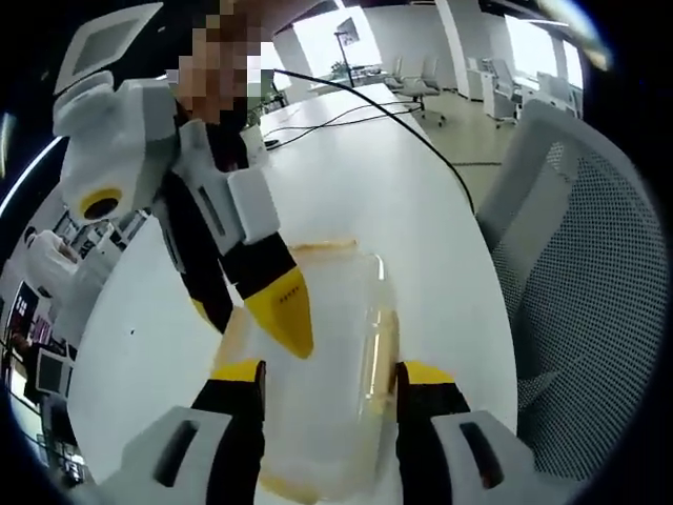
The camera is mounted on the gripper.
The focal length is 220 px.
Compare the depth of the white table at (x=358, y=179) and the point at (x=465, y=269); which is closer to the camera?

Looks like the point at (x=465, y=269).

Can you tell how far the point at (x=255, y=365) is from the camera?

It's roughly 0.10 m from the lens.

In terms of distance to the camera, which is greater: the point at (x=349, y=439) or the point at (x=257, y=177)?

I think the point at (x=349, y=439).

Find the distance between the point at (x=301, y=317) and the camera.

Maybe 0.11 m.

